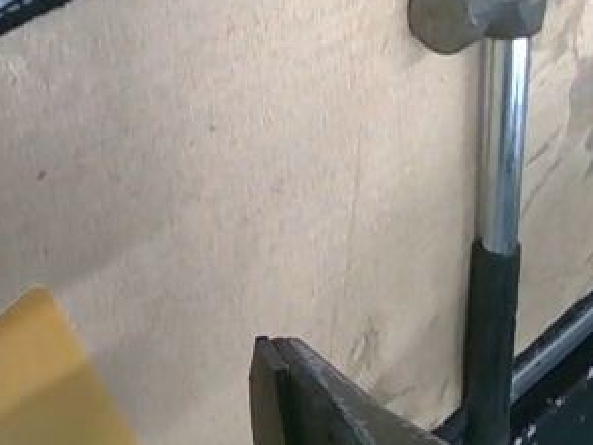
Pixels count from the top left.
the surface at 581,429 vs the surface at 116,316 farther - The surface at 581,429
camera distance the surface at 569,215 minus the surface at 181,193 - 13.6 centimetres
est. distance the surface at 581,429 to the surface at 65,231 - 26.8 centimetres
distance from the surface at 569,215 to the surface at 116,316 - 18.9 centimetres
